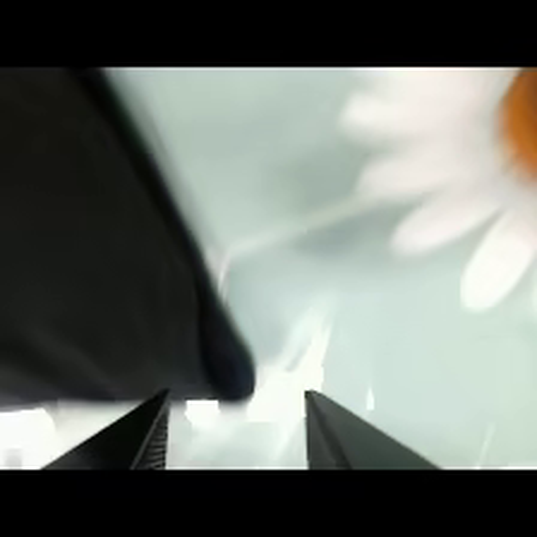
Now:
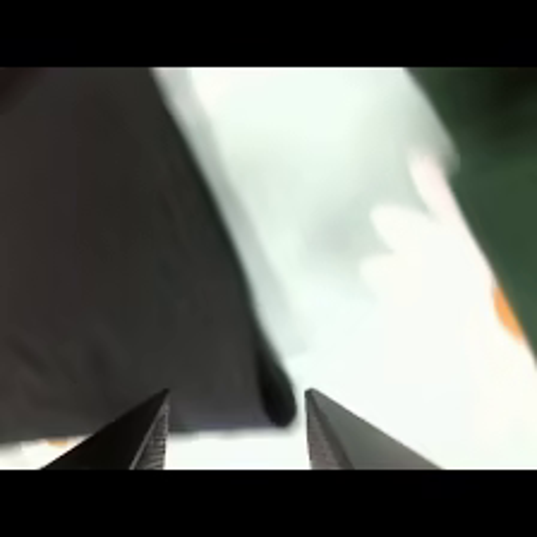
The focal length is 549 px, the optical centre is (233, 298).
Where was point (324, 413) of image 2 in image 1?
on the gripper
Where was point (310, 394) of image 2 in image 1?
on the gripper
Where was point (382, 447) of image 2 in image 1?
on the gripper
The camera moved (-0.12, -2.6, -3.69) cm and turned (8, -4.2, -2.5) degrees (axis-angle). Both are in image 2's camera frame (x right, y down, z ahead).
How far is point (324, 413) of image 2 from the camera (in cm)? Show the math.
Same point in image 1: it moves with the camera, so can't triangulate
Estimated depth ~ 16.9 cm
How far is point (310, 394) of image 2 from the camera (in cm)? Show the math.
Same point in image 1: it moves with the camera, so can't triangulate
Estimated depth ~ 18.9 cm
